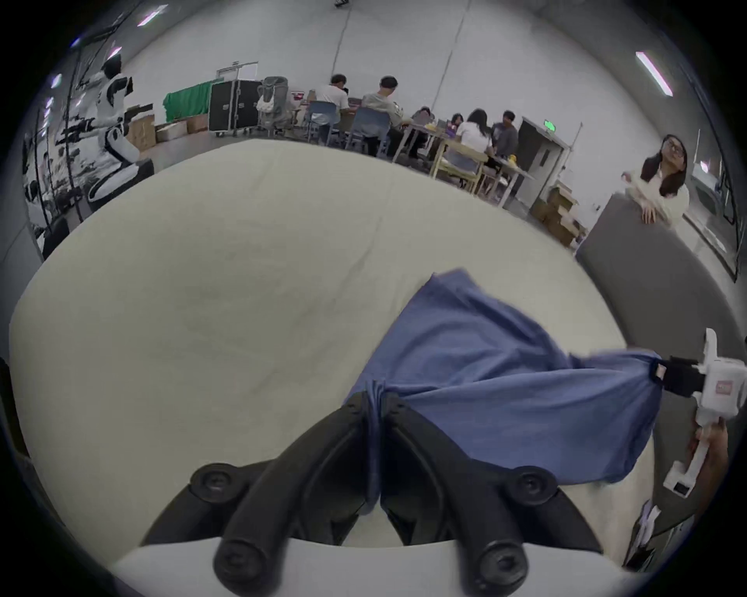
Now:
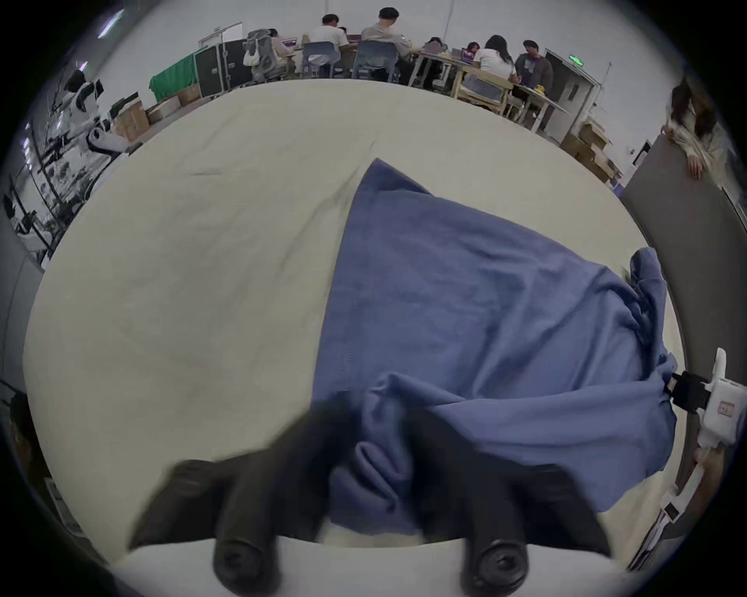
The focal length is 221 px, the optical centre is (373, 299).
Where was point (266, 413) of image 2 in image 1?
[334, 390]
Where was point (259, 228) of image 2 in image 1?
[315, 281]
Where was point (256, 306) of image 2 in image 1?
[323, 329]
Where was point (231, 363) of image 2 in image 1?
[308, 361]
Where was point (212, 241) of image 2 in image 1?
[279, 283]
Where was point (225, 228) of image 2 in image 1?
[289, 276]
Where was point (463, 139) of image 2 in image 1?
[443, 225]
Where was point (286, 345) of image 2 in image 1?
[345, 352]
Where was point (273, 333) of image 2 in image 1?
[336, 345]
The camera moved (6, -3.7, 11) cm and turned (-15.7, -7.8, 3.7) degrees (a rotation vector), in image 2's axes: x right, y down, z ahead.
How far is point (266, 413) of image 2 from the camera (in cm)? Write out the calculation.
In image 1: (334, 390)
Lens distortion: too large to triangulate
Depth ≈ 11.3 cm
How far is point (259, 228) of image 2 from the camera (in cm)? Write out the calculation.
In image 1: (315, 281)
Lens distortion: too large to triangulate
Depth ≈ 17.6 cm
